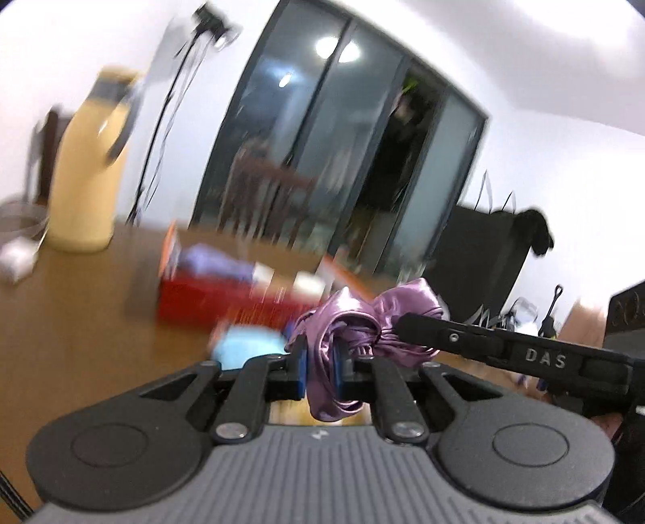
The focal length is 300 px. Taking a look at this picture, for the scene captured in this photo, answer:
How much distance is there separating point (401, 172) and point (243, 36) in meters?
1.814

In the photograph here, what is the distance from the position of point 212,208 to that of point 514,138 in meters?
3.081

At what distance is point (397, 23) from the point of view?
5.832 ft

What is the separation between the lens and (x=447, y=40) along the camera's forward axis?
6.411ft

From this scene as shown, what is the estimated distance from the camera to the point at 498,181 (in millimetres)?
2698

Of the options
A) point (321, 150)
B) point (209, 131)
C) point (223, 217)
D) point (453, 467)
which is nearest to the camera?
point (453, 467)

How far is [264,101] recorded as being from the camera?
188.0 centimetres

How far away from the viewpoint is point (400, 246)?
2.836 metres

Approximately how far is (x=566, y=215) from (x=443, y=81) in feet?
5.430

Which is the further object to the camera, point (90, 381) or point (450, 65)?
point (450, 65)

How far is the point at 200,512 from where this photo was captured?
1.34 inches

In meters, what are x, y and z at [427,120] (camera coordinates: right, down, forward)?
(0.996, -1.392, 2.445)

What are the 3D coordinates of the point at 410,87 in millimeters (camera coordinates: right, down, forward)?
(813, -1651, 2286)

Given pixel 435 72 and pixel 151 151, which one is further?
pixel 435 72

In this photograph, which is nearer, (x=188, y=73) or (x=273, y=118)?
(x=188, y=73)

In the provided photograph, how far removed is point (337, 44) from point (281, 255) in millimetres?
2087

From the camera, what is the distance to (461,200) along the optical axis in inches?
109.11

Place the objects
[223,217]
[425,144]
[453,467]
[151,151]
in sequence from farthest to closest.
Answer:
[425,144]
[151,151]
[223,217]
[453,467]

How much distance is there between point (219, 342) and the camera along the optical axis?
1.007 feet

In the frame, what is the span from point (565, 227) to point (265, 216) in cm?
251.4

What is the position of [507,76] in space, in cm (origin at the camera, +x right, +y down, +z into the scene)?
(182.0, -187.4, 205.7)

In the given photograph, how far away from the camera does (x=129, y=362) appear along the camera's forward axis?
25.0 centimetres

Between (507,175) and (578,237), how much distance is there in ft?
3.448
